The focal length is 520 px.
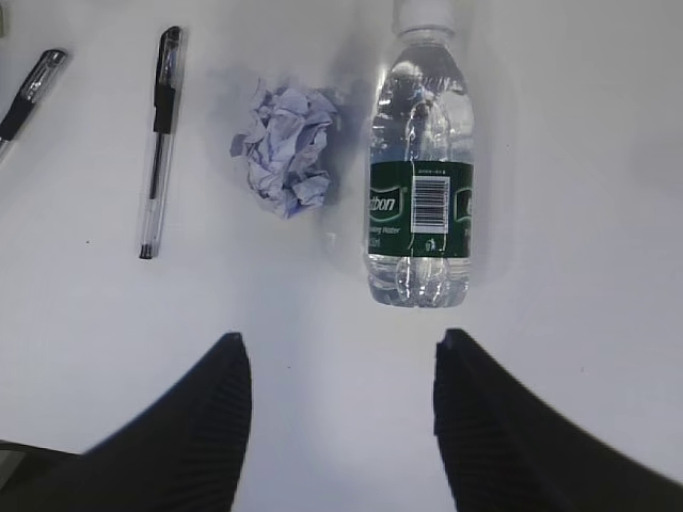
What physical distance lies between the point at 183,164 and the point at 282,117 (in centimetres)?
9.2

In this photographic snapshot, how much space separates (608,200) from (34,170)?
1.245 feet

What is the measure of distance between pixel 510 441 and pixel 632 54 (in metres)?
0.341

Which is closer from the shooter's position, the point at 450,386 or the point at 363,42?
the point at 450,386

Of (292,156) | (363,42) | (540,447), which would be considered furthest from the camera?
(363,42)

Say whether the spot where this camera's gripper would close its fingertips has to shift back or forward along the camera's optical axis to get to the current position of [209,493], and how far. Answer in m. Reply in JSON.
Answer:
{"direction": "back", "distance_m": 0.034}

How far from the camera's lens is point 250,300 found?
1.157 feet

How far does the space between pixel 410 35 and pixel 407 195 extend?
95 mm

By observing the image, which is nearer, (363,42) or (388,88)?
(388,88)

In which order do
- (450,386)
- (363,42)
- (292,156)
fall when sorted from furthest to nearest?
(363,42) → (292,156) → (450,386)

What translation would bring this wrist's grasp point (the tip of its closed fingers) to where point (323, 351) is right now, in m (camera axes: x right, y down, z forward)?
(-0.012, 0.052, 0.232)

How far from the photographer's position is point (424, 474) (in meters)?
0.354

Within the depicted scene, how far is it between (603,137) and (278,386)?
0.270 m

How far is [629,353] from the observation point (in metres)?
0.347

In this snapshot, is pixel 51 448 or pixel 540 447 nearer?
pixel 540 447

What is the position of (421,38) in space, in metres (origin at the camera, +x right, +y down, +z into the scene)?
(0.044, -0.113, 0.303)

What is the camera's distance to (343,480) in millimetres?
356

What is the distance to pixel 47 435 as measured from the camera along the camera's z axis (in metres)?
0.361

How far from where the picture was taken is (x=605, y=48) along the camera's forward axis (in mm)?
339

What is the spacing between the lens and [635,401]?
0.348 m

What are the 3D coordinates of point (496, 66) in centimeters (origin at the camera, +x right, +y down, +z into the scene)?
(9.9, -11.0, 34.1)

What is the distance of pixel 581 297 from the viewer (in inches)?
13.64

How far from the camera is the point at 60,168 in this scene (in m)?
0.352

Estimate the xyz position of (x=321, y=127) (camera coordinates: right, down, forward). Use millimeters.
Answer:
(-13, -64, 307)

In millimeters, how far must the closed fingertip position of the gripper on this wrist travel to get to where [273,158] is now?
187

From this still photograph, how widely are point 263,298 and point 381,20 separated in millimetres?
199

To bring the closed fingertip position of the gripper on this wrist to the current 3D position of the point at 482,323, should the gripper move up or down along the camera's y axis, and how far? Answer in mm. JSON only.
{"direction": "down", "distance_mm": 33}
